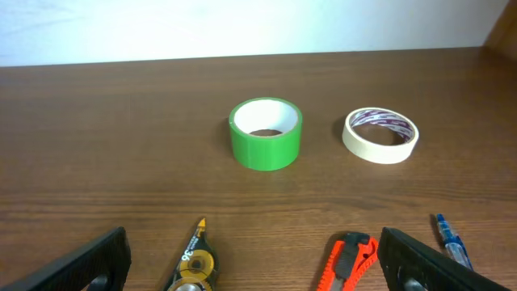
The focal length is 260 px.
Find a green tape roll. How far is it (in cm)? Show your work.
Position in the image: (264, 153)
Edges: (231, 134), (300, 134)
Apparent span = 300 - 231 = 69 px
Actual span ≈ 8.2 cm
Distance = focal length · actual span / apparent span = 260 · 8.2 / 69 = 30.9 cm
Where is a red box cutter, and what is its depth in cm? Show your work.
Position in the image: (352, 258)
Edges: (329, 257), (364, 271)
Apparent span = √((364 - 329)² + (271 - 257)²) = 38 px
Actual span ≈ 3.1 cm
Distance = focal length · actual span / apparent span = 260 · 3.1 / 38 = 21.2 cm
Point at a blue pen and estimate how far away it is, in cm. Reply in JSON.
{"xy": [455, 246], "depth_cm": 23.3}
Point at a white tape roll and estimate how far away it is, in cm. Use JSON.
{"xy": [376, 153], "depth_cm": 32.0}
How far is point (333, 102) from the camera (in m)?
0.438
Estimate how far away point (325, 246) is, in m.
0.246
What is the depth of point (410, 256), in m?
0.077
